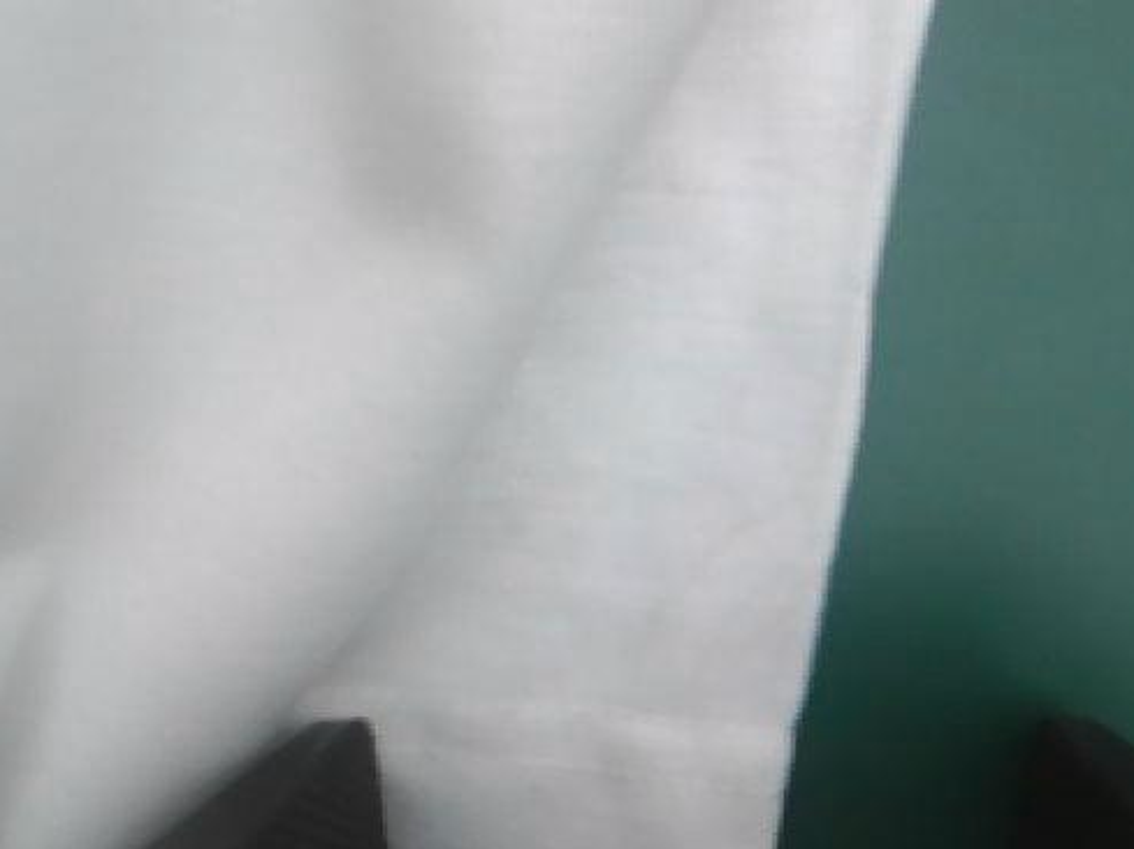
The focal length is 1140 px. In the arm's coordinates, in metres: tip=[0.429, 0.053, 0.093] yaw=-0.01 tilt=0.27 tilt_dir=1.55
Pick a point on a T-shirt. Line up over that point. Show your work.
T-shirt: at (590, 810)
Going straight down, the gripper lands at: (693, 785)
Offset right in the picture ≈ -0.012 m
Offset up in the picture ≈ -0.003 m
Picture right, in the arm's axes = (cos(yaw), sin(yaw)) = (cos(-0.01), sin(-0.01)) = (1.000, -0.010)
Picture up, in the arm's axes = (-sin(yaw), cos(yaw)) = (0.010, 1.000)
Move = offset right * picture right + offset up * picture up = -0.012 * (1.000, -0.010) + (-0.003) * (0.010, 1.000) = (-0.012, -0.003) m
Target = tip + move = (0.429, 0.053) + (-0.012, -0.003) = (0.417, 0.050) m
Distance to move = sqrt((-0.012)^2 + (-0.003)^2) = 0.012 m
Lined up to begin with (within 0.02 m)? 0.012 < 0.02, so yes
